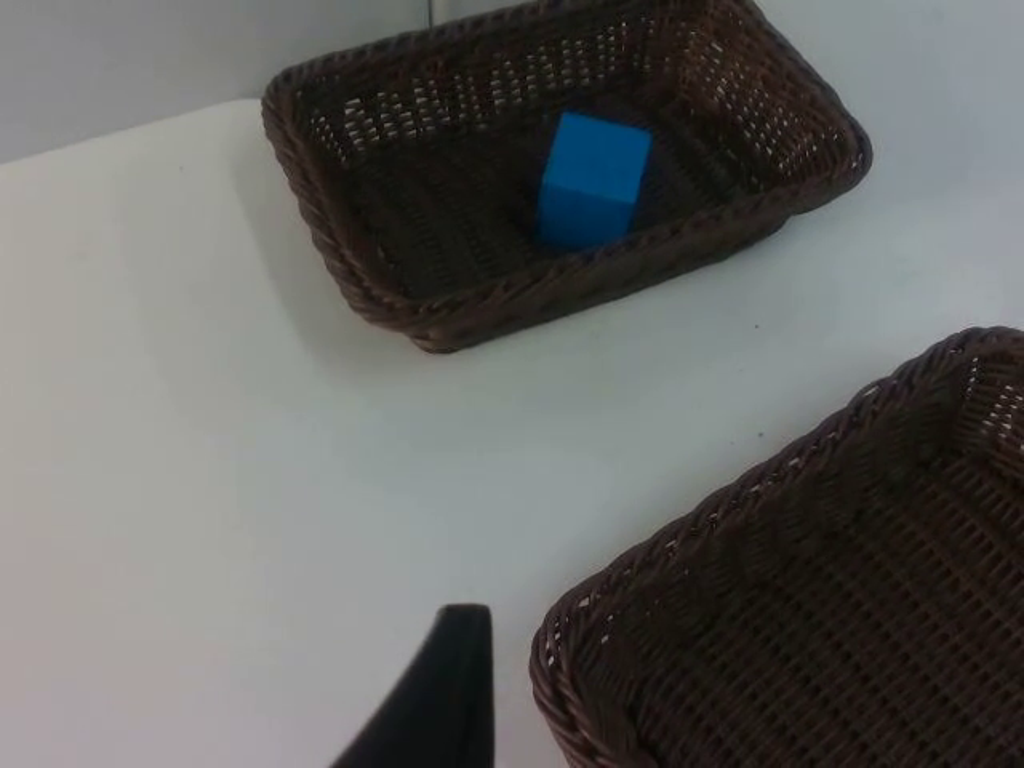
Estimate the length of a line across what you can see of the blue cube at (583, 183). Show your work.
True size ≈ 4.8 cm
Endpoints: (544, 173), (635, 197)
Apparent size = √((635 − 544)² + (197 − 173)²) = 94 px
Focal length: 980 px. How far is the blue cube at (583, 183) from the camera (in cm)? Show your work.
Depth = focal length × true size / apparent size = 980 × 4.8 / 94 = 50.0 cm
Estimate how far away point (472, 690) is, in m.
0.089
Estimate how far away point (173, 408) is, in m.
0.502
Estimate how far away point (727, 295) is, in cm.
55.5
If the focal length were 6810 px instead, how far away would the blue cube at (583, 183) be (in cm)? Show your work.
Depth = focal length × true size / apparent size = 6810 × 4.8 / 94 = 347.7 cm
